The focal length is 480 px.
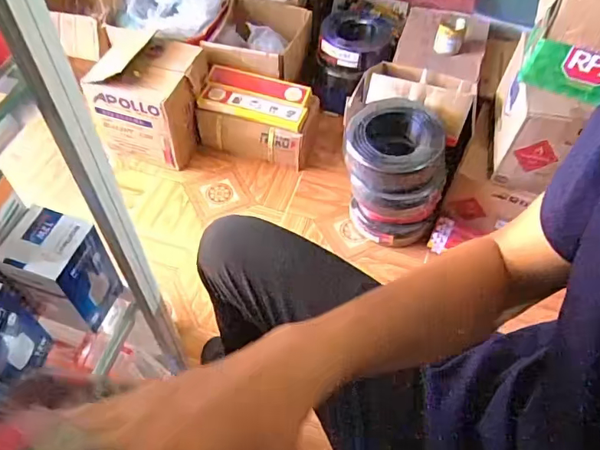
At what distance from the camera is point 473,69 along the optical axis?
1.350m

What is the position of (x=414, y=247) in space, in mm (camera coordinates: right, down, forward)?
(302, 60, 1292)

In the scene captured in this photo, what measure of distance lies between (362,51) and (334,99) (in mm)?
155

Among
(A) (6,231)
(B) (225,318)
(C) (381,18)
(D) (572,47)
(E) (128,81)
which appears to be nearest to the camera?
(A) (6,231)

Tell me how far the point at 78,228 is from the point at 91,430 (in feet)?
1.253

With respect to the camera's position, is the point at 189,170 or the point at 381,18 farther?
the point at 381,18

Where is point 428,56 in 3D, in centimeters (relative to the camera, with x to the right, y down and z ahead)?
(34.8, -45.6, 134.7)

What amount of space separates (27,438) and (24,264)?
0.356 metres

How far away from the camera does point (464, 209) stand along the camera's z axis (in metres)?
1.218

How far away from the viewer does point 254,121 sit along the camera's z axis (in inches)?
53.04

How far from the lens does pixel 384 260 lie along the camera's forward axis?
1.270 metres

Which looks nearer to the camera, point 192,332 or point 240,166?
point 192,332

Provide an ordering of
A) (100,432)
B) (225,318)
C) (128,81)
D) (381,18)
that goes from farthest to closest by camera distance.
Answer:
(381,18)
(128,81)
(225,318)
(100,432)

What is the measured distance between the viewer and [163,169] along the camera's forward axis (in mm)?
1427

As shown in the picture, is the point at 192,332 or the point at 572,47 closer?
the point at 572,47

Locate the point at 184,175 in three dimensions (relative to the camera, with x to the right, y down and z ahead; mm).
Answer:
(-338, -142, 1408)

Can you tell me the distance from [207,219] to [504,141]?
0.768 metres

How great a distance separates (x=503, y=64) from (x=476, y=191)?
1.447ft

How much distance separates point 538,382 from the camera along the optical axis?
0.377 m

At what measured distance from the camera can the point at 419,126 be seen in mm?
1120

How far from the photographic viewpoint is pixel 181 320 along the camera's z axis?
3.772 feet

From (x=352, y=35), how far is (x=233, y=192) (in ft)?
1.892

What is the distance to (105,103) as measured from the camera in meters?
1.308
